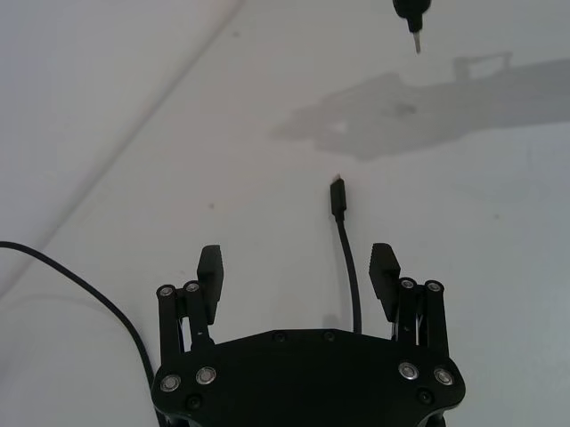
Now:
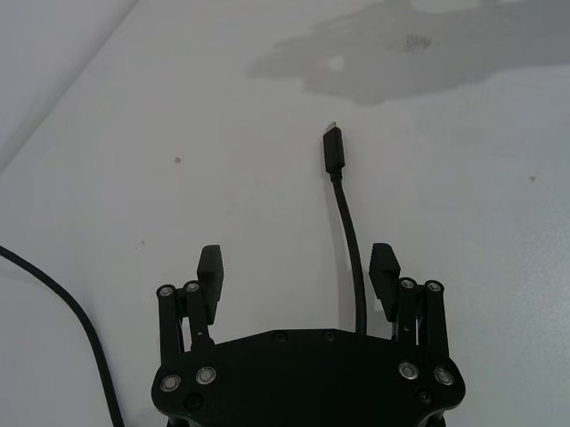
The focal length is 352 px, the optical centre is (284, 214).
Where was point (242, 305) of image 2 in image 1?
[263, 322]
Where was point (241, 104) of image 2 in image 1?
[264, 160]
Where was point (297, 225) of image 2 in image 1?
[308, 258]
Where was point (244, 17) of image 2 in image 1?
[267, 89]
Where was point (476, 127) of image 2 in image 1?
[454, 178]
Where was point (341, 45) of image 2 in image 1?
[346, 112]
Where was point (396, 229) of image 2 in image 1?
hidden
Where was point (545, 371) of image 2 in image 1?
[509, 374]
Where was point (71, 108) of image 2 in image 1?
[125, 164]
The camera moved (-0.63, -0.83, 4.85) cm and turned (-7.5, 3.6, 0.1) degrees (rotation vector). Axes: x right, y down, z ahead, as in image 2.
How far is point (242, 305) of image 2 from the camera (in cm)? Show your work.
Match in image 1: (263, 322)
Lens distortion: small
Corrected for the turn = (263, 322) rotated by (7.5, -3.6, -0.1) degrees = (242, 274)
Shift in y = 274 − 305 = -31 px
Pixels from centre = 274 − 214 = 60 px
Depth = (focal length × move down − pixels from centre × move ahead) / shift = (352 × (-0.83) − 60 × 4.85) / (-31) = (-292.16 − 291) / (-31) = -583.16 / (-31) = 18.8 cm
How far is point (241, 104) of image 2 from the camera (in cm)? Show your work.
Match in image 1: (264, 160)
Lens distortion: small
Corrected for the turn = (264, 160) rotated by (7.5, -3.6, -0.1) degrees = (241, 111)
Shift in y = 111 − 104 = 7 px, too small to triangulate
Depth ≈ 26.4 cm
